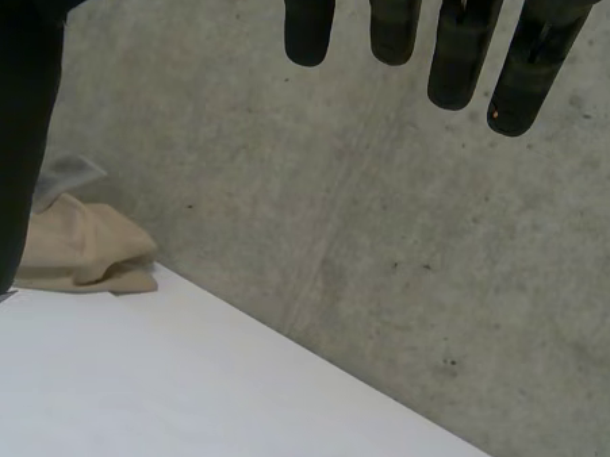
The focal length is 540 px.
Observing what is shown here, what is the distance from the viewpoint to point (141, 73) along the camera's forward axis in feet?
2.690

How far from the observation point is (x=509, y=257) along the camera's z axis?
0.617m

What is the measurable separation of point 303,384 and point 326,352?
11.2 centimetres

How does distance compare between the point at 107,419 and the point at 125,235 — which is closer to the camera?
the point at 107,419

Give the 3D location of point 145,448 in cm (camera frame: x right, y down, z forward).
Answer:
(-11.4, 15.8, 37.1)

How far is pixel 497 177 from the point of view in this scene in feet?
2.047

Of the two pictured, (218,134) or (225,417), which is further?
(218,134)

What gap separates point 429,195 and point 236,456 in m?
0.387

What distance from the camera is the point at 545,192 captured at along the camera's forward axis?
0.604 metres

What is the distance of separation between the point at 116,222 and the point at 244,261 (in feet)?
0.588

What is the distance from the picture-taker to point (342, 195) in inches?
27.36

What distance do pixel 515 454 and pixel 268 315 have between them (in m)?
0.350

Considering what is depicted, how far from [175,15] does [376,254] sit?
465 mm

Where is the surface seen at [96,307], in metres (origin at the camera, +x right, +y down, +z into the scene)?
(-0.221, 0.084, 0.555)

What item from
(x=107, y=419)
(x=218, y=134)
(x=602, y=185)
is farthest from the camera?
(x=218, y=134)

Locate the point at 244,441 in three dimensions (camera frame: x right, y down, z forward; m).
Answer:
(-0.050, 0.176, 0.430)

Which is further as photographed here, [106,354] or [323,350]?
[323,350]

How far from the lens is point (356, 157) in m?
0.689

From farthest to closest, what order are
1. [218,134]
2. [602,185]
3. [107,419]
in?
[218,134] → [602,185] → [107,419]

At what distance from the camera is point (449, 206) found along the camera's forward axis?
0.644 m

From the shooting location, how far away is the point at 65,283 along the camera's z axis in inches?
21.59

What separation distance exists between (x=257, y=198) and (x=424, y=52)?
283 millimetres

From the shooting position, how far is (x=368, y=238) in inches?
26.83
